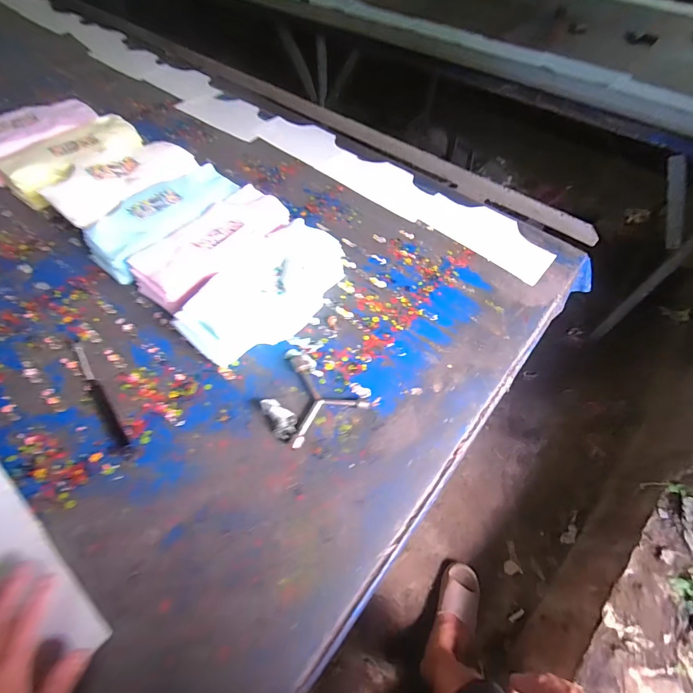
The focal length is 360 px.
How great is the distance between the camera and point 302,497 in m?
0.484

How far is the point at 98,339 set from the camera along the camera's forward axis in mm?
618

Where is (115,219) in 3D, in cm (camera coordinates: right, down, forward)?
(-42.1, -23.2, 66.1)

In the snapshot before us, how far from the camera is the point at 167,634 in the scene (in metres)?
0.402

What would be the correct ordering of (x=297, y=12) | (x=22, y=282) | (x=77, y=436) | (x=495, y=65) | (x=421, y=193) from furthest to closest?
(x=297, y=12), (x=495, y=65), (x=421, y=193), (x=22, y=282), (x=77, y=436)

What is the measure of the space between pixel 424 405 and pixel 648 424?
1.355m

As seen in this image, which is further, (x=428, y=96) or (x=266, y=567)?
(x=428, y=96)

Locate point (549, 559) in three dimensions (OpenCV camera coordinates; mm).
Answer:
(700, 733, 1245)

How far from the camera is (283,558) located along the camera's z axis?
0.453 meters

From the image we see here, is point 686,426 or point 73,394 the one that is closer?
point 73,394

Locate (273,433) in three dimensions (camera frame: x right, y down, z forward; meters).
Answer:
(-0.106, 0.127, 0.527)

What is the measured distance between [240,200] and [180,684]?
71.8 centimetres

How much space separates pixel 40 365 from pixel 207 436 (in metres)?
0.302

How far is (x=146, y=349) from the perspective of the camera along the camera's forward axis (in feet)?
1.978

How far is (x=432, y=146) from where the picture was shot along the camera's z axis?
8.376 feet

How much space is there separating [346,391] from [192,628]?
344mm

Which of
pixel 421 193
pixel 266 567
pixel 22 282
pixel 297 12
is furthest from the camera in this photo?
pixel 297 12

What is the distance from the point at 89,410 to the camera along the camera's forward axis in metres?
0.544

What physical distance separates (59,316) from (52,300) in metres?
0.044

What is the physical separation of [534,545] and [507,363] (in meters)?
1.020

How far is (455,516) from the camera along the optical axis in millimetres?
1315

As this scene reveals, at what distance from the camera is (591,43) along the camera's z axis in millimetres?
1380

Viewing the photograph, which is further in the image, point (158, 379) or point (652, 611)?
point (652, 611)
